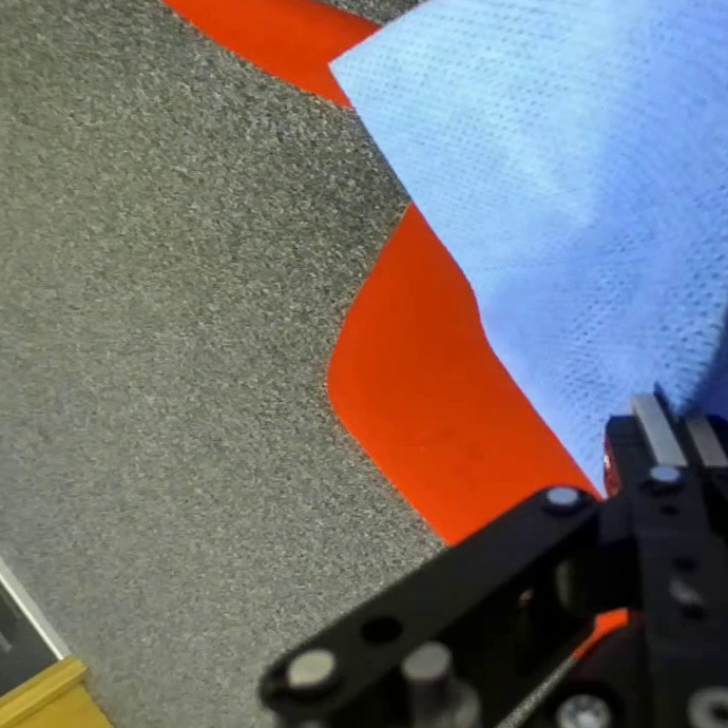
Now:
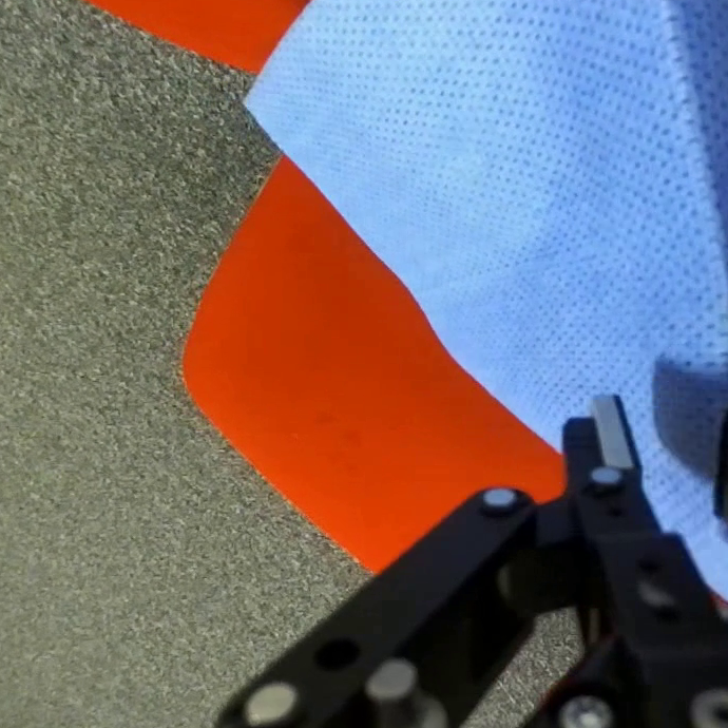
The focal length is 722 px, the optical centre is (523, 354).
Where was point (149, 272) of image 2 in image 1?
[302, 292]
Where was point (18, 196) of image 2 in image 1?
[197, 223]
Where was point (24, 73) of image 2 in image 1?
[208, 115]
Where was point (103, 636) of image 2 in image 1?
[249, 623]
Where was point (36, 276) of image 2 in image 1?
[208, 294]
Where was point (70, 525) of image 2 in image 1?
[225, 519]
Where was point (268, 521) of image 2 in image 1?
[397, 527]
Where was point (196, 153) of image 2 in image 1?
[347, 183]
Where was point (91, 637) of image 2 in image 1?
[238, 623]
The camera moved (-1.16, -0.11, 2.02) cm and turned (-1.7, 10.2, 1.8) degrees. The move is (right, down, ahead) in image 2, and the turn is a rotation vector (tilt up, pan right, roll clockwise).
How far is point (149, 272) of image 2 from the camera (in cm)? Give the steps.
In image 1: (302, 292)
Lens distortion: small
Corrected for the turn = (302, 292) rotated by (1.7, -10.2, -1.8) degrees = (148, 274)
Disparity in y = 274 - 272 = 2 px, too small to triangulate
Estimated depth ≈ 129.3 cm
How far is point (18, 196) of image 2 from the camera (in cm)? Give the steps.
In image 1: (197, 223)
Lens distortion: small
Corrected for the turn = (197, 223) rotated by (1.7, -10.2, -1.8) degrees = (19, 199)
Disparity in y = 199 - 196 = 3 px, too small to triangulate
Estimated depth ≈ 134.1 cm
